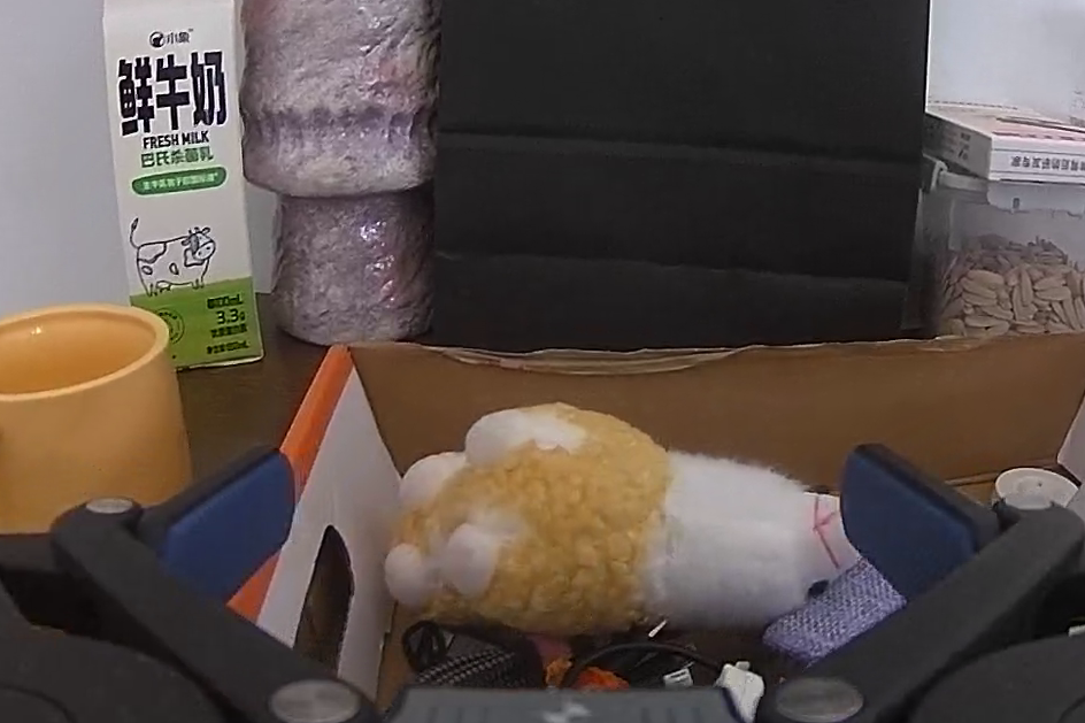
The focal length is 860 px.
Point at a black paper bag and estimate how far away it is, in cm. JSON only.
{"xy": [676, 47], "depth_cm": 42.5}
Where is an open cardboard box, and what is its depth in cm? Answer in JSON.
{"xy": [722, 393], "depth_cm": 31.7}
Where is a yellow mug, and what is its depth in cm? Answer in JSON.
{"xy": [56, 406], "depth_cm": 23.7}
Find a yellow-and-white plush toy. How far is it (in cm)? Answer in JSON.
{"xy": [574, 543], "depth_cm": 18.9}
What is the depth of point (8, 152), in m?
0.620
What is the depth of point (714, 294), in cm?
44.6
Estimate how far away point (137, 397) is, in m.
0.262
